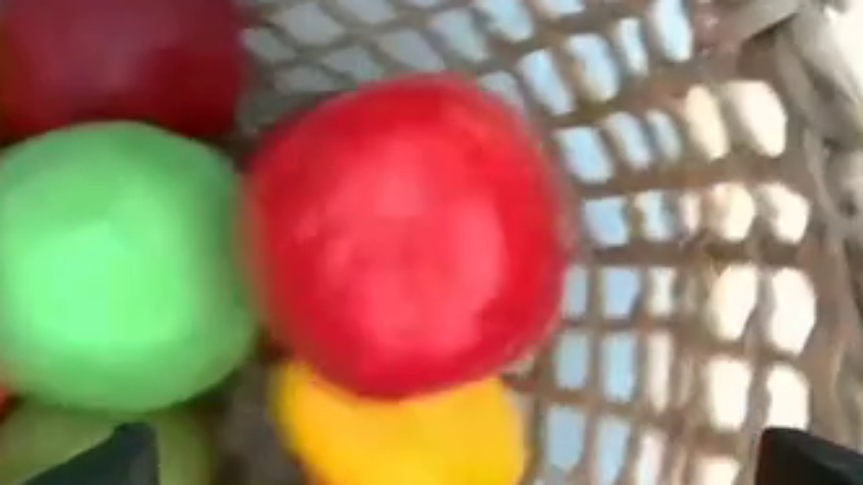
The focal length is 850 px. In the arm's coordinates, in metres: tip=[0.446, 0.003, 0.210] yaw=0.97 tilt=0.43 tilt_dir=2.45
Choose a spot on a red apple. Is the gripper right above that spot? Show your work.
Red apple: pixel (405, 232)
Spot straight below the gripper: (412, 414)
Gap right in the picture ≈ -0.005 m
Gap up in the picture ≈ 0.043 m
Picture right, in the arm's axes = (cos(yaw), sin(yaw)) = (cos(0.97), sin(0.97)) = (0.565, 0.825)
Picture up, in the arm's axes = (-sin(yaw), cos(yaw)) = (-0.825, 0.565)
Move = gap right · picture right + gap up · picture up = -0.005 · (0.565, 0.825) + 0.043 · (-0.825, 0.565) = (-0.038, 0.020) m
Target = tip + move = (0.446, 0.003) + (-0.038, 0.020) = (0.408, 0.023) m
Distance to move = √((-0.038)² + 0.020²) = 0.043 m
Lined up (within 0.02 m)? 0.043 ≥ 0.02, so no
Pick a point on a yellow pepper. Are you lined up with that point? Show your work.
Yellow pepper: pixel (400, 452)
Spot straight below the gripper: (412, 414)
Gap right in the picture ≈ -0.003 m
Gap up in the picture ≈ -0.011 m
Picture right, in the arm's axes = (cos(yaw), sin(yaw)) = (cos(0.97), sin(0.97)) = (0.565, 0.825)
Picture up, in the arm's axes = (-sin(yaw), cos(yaw)) = (-0.825, 0.565)
Move = gap right · picture right + gap up · picture up = -0.003 · (0.565, 0.825) + (-0.011) · (-0.825, 0.565) = (0.007, -0.009) m
Target = tip + move = (0.446, 0.003) + (0.007, -0.009) = (0.453, -0.006) m
Distance to move = √(0.007² + (-0.009)²) = 0.011 m
Lined up (within 0.02 m)? 0.011 < 0.02, so yes
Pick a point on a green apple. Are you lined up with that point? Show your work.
Green apple: pixel (102, 268)
Spot straight below the gripper: (412, 414)
Gap right in the picture ≈ -0.076 m
Gap up in the picture ≈ 0.036 m
Picture right, in the arm's axes = (cos(yaw), sin(yaw)) = (cos(0.97), sin(0.97)) = (0.565, 0.825)
Picture up, in the arm's axes = (-sin(yaw), cos(yaw)) = (-0.825, 0.565)
Move = gap right · picture right + gap up · picture up = -0.076 · (0.565, 0.825) + 0.036 · (-0.825, 0.565) = (-0.073, -0.042) m
Target = tip + move = (0.446, 0.003) + (-0.073, -0.042) = (0.373, -0.039) m
Distance to move = √((-0.073)² + (-0.042)²) = 0.084 m
Lined up (within 0.02 m)? 0.084 ≥ 0.02, so no
